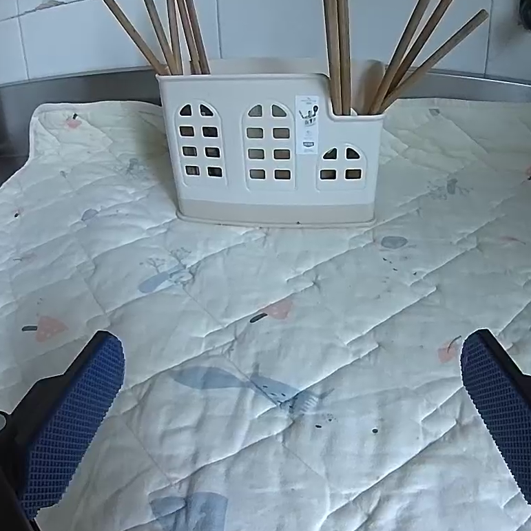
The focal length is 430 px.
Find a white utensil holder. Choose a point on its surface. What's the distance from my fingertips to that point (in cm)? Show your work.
Where the fingertips would meet: pixel (292, 333), depth ≈ 12.9 cm
White utensil holder: pixel (250, 153), depth ≈ 36.2 cm
Forward = object depth − fingertip depth = 36.2 − 12.9 = 23.3 cm
Right of the fingertips ≈ -3.5 cm
Down from the fingertips ≈ -9.1 cm
Total distance = √(forward² + right² + down²) = √(23.3² + (-3.5)² + (-9.1)²) = 25.3 cm
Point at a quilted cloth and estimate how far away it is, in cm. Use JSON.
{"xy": [292, 467], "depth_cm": 19.9}
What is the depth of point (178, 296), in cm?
31.6
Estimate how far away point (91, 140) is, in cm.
54.6
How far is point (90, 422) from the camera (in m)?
0.081
